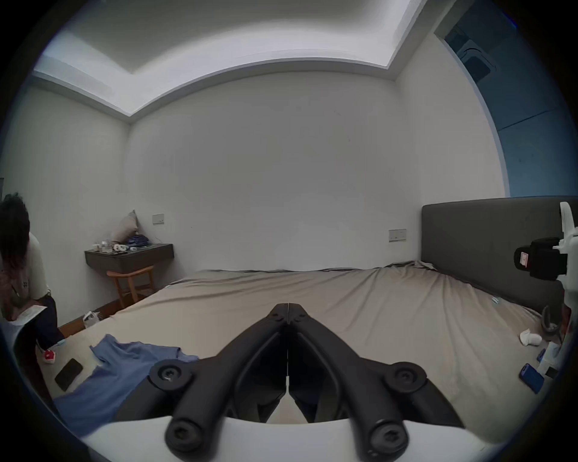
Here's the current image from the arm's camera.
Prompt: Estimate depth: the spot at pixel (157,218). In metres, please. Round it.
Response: 1.38 m

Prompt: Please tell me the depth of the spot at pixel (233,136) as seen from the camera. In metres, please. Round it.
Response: 1.26 m

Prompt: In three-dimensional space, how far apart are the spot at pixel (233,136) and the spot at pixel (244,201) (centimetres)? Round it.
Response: 58 cm

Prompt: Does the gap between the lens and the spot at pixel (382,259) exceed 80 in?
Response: no

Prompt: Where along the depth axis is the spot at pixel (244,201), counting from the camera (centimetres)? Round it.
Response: 130 cm

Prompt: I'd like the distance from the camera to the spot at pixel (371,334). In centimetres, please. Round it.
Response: 49 cm

